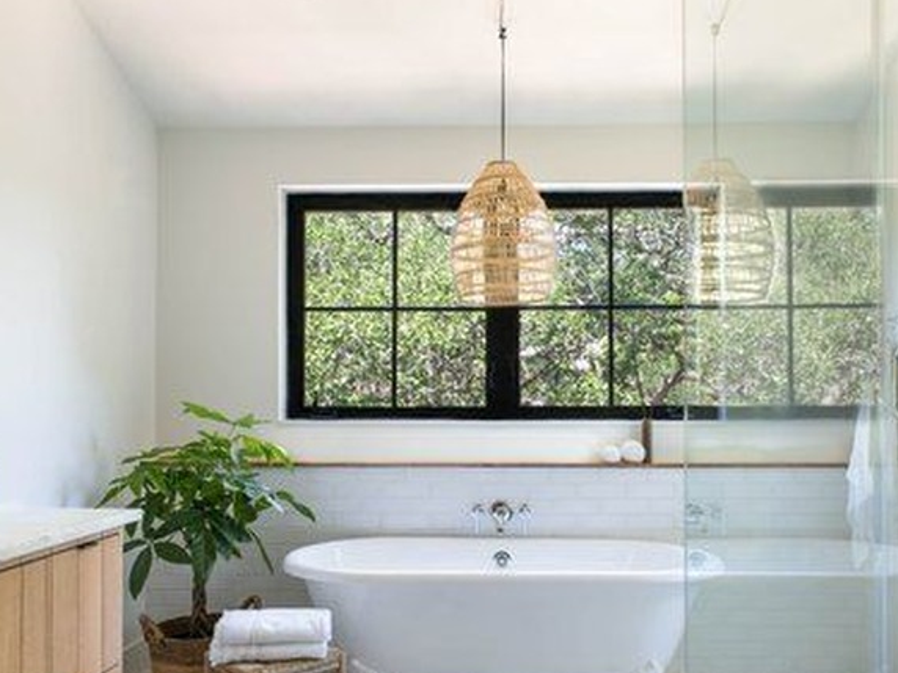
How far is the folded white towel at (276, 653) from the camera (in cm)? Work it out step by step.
Edges: (207, 655), (328, 654)
Actual size ~ 39.3 cm
Size in the image = sqrt((328 - 207)**2 + (655 - 654)**2) = 121 px
Focal length ~ 870 px
Depth = focal length * actual size / size in the image = 870 * 39.3 / 121 = 282.6 cm
